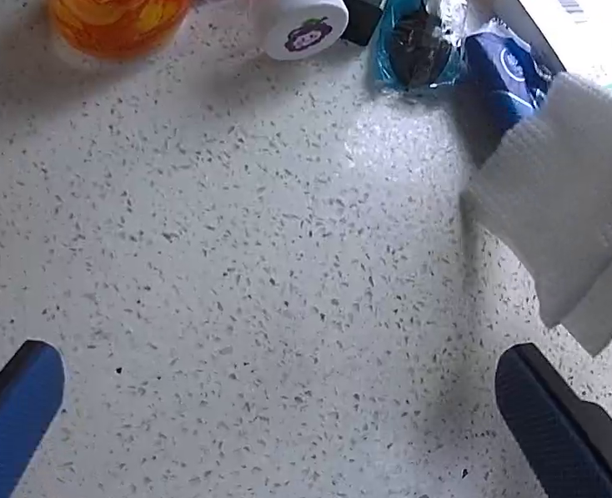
What's the straight distance from the point at (51, 84) over to the point at (489, 479), in metres?
roughly 0.246 m
Estimate the camera's range to the point at (5, 193). Use metres.
About 0.171 m from the camera.
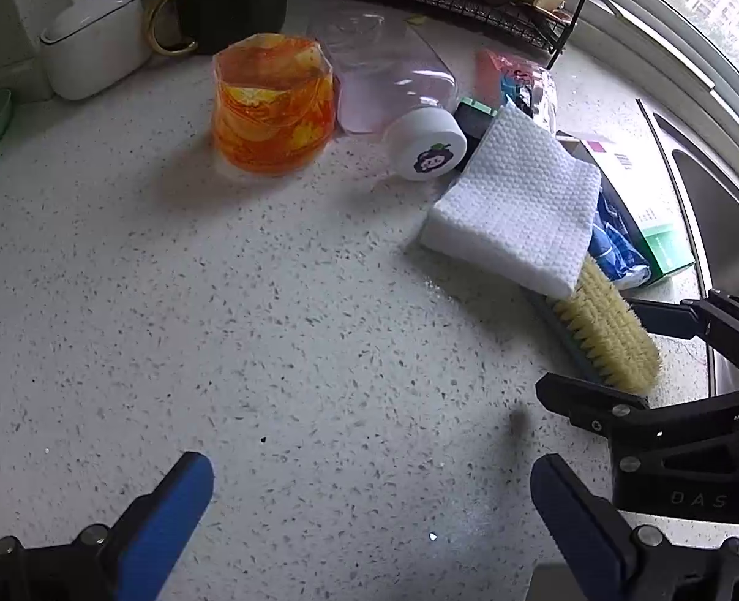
What's the straight distance from the point at (574, 188) over to the point at (135, 165), in metres?
roughly 0.240 m
Estimate the camera's range to the point at (146, 147). Use metres.
About 0.177 m from the camera.
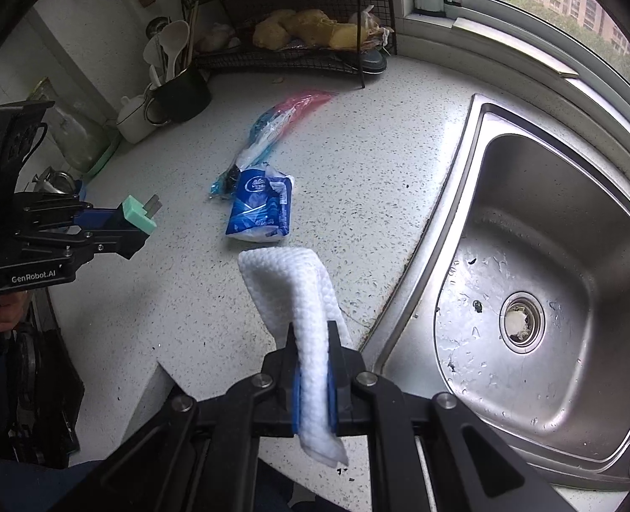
What's the straight distance from the point at (434, 324) over to the point at (433, 264), in metres?
roughly 0.047 m
Estimate the camera's range to the point at (313, 101). Use metres.
About 0.268 m from the camera.
